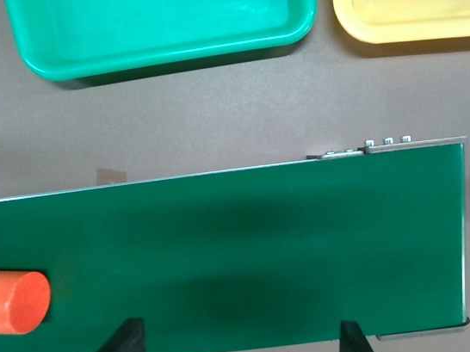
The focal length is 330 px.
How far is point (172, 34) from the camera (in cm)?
29.6
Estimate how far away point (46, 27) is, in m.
0.29
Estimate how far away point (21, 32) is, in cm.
27.5
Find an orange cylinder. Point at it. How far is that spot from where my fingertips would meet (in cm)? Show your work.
Where the fingertips would meet: at (245, 329), depth ≈ 16.4 cm
Orange cylinder: at (19, 293), depth ≈ 24.1 cm
Ahead = object depth − fingertip depth = 24.1 − 16.4 = 7.7 cm
Right of the fingertips ≈ -17.1 cm
Down from the fingertips ≈ 0.3 cm
Straight-line distance = √(ahead² + right² + down²) = √(7.7² + (-17.1)² + 0.3²) = 18.8 cm
